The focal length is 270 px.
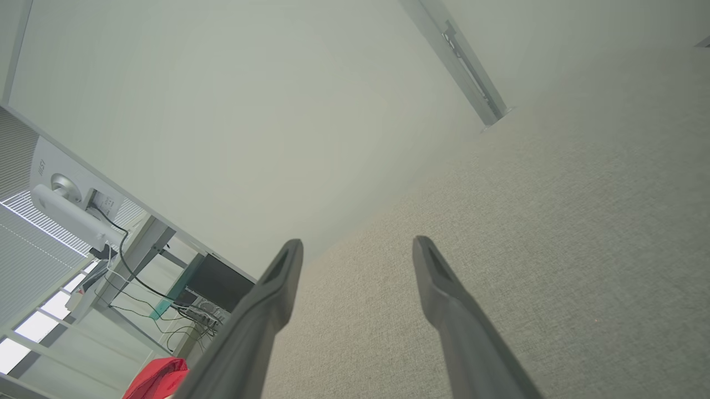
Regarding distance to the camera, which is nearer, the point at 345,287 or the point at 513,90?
the point at 345,287

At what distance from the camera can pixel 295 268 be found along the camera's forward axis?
0.094 m

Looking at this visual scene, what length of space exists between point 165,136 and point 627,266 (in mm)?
1016

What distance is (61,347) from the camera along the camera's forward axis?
193.3 cm

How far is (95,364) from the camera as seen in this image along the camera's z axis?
2.042m

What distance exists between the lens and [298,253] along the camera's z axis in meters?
0.099

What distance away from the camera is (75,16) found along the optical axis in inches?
25.26

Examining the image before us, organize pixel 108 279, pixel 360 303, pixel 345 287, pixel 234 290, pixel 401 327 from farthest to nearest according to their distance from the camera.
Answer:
pixel 234 290 → pixel 108 279 → pixel 345 287 → pixel 360 303 → pixel 401 327

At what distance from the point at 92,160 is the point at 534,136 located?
1.199 metres

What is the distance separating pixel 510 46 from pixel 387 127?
34.2cm

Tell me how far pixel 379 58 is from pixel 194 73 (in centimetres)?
48.3

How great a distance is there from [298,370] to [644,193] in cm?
40.5

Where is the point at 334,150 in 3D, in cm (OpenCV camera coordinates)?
(-5.8, -21.2, 79.6)

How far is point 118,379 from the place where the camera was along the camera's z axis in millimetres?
2103

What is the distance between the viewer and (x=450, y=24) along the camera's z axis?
0.615m

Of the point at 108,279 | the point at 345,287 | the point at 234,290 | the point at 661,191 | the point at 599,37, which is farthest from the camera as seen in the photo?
the point at 234,290

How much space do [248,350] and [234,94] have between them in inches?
32.31

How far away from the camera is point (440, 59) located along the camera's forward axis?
25.85 inches

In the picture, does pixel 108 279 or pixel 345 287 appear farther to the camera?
pixel 108 279

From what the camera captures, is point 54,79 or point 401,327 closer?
point 401,327

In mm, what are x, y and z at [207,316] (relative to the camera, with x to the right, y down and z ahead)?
(-932, 588, 1717)

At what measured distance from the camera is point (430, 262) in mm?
92

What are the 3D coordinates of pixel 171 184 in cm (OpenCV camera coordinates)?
(-60.0, -12.8, 88.8)
